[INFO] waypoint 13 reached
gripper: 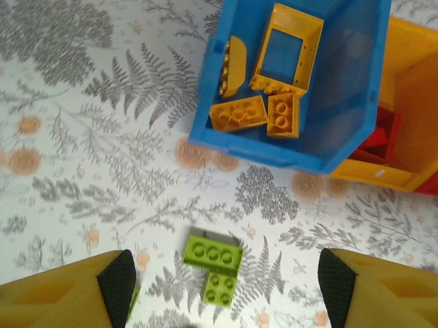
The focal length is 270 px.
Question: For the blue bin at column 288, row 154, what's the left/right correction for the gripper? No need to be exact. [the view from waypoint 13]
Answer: Right: 65 mm.

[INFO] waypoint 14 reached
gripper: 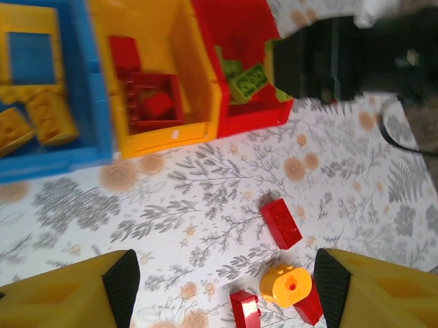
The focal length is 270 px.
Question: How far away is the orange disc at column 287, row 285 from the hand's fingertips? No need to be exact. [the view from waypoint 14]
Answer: 283 mm.

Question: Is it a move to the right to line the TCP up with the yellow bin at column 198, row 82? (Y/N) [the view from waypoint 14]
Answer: N.

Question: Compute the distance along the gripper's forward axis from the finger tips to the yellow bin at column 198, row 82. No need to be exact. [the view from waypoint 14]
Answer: 275 mm.

